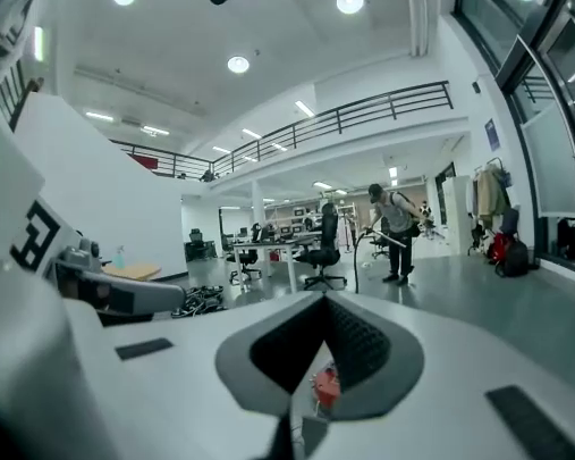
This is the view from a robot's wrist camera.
Depth-wise, the spot at pixel (236, 181) exceeds the spot at pixel (457, 100) by 388 cm.
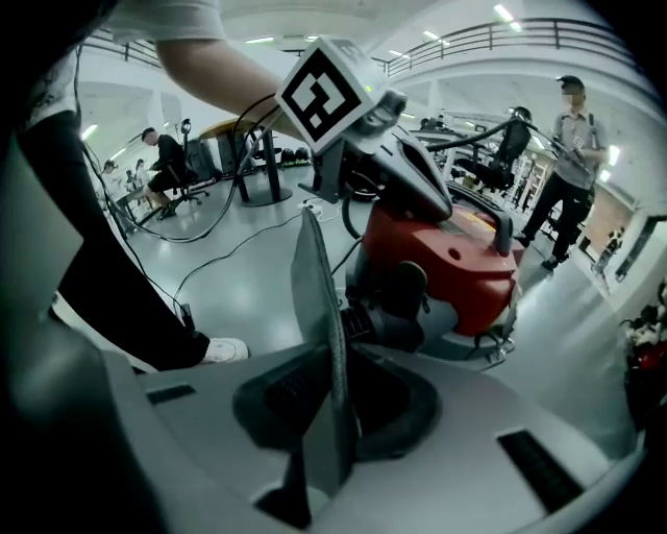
Depth-wise, the spot at pixel (219, 235) exceeds the red drum-shaped vacuum cleaner at (451, 261) by 89 cm.
